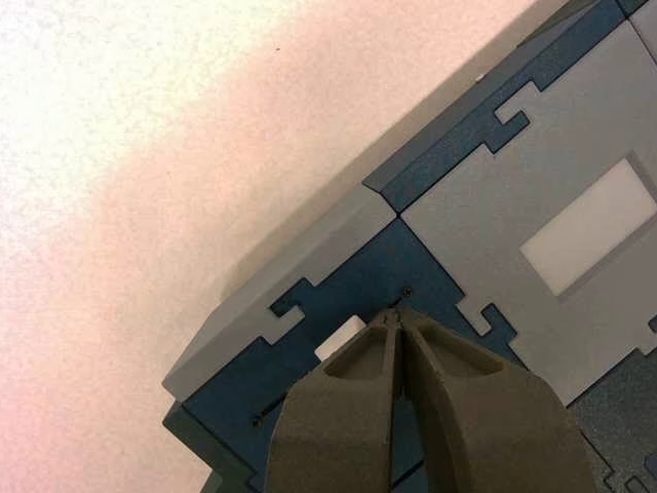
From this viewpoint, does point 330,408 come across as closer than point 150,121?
Yes

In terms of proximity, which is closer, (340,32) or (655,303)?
(655,303)

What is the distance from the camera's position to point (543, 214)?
0.484 ft

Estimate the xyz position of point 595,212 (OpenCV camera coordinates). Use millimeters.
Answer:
(94, -12, 148)

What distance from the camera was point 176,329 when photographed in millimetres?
243

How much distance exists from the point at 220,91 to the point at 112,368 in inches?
6.11

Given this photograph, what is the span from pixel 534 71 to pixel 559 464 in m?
0.12

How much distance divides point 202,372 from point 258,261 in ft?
0.29

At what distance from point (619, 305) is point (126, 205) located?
8.84 inches

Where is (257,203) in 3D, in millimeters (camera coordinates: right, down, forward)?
(-36, -22, 231)

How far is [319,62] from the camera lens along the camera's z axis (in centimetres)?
21.9

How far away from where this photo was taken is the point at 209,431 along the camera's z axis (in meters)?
0.16

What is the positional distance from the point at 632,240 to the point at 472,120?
74 millimetres

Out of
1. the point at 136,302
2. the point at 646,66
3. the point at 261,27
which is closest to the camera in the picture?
the point at 646,66

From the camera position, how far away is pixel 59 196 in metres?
0.23

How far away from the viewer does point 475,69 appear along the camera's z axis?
0.22 m

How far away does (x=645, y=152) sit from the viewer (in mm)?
144

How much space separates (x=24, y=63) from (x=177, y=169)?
0.267ft

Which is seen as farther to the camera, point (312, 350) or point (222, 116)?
point (222, 116)

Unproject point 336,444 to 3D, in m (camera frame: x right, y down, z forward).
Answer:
(0.001, 0.031, 0.070)

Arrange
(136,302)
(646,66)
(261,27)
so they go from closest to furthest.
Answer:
(646,66) → (261,27) → (136,302)

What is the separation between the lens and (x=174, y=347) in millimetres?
245

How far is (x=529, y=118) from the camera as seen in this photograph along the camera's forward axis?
0.14 meters
